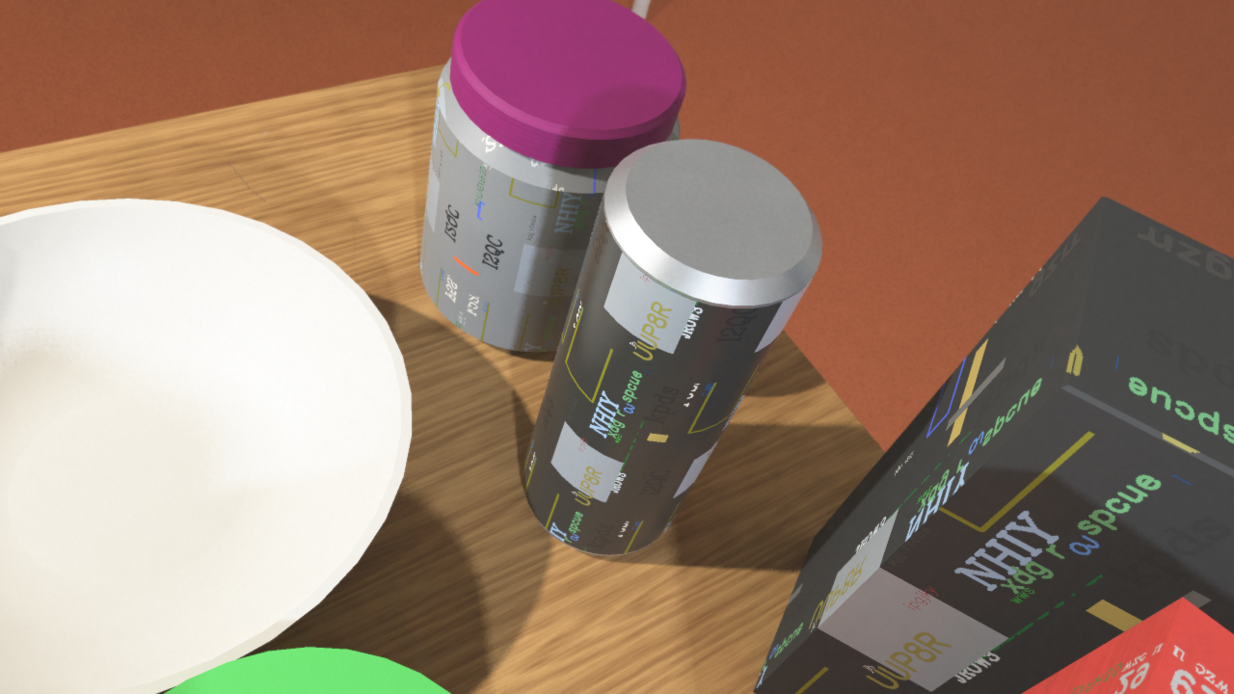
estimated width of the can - 50 millimeters
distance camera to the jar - 282 millimeters
